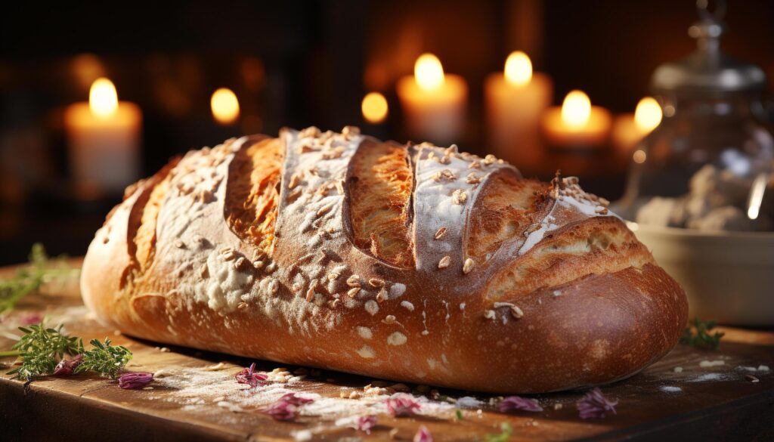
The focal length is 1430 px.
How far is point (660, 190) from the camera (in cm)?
90.2
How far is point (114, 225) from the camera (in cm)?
76.4
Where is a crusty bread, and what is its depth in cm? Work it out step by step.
Location: (383, 266)
Opposite edges: (100, 233), (685, 298)
Apparent size = sqrt((685 - 100)^2 + (298 - 233)^2) = 589 px
Real size: about 27.6 cm
Depth = focal length * real size / apparent size = 1430 * 27.6 / 589 = 67.0 cm
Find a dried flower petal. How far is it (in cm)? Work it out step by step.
Location: (287, 406)
Opposite edges: (267, 414), (312, 399)
Apparent size = sqrt((312 - 267)^2 + (414 - 399)^2) = 47 px
Real size: about 2.0 cm
Depth = focal length * real size / apparent size = 1430 * 2.0 / 47 = 60.9 cm
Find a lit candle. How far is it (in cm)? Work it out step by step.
Location: (103, 140)
Opposite edges: (103, 78), (103, 193)
Apparent size = 193 - 78 = 115 px
Real size: about 10.3 cm
Depth = focal length * real size / apparent size = 1430 * 10.3 / 115 = 128.1 cm
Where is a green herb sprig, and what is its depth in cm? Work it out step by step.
Location: (59, 346)
Opposite edges: (3, 352), (130, 358)
Apparent size = sqrt((130 - 3)^2 + (358 - 352)^2) = 127 px
Real size: about 6.1 cm
Depth = focal length * real size / apparent size = 1430 * 6.1 / 127 = 68.7 cm
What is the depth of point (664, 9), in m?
1.55
